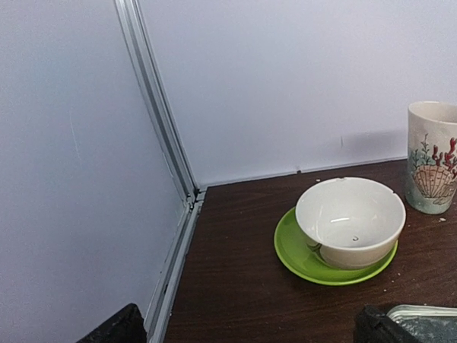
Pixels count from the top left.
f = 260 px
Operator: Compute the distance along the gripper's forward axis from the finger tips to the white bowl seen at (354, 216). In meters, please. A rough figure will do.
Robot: 0.19 meters
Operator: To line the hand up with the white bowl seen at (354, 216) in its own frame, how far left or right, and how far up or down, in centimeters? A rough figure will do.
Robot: 13 centimeters to the right; 6 centimeters down
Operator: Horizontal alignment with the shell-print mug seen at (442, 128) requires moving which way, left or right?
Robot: Right
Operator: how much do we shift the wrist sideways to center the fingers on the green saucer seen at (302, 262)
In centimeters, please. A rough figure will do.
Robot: 6 centimeters to the right
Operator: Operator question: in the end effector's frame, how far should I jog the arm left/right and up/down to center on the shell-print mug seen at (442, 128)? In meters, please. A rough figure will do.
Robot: 0.22 meters to the right; 0.06 meters up
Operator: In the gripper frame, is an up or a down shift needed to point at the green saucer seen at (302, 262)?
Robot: Down
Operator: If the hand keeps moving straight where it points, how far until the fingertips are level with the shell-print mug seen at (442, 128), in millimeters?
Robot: 174 millimeters
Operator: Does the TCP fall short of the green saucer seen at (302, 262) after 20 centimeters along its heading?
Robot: No
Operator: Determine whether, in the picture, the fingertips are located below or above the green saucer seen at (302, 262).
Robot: Below
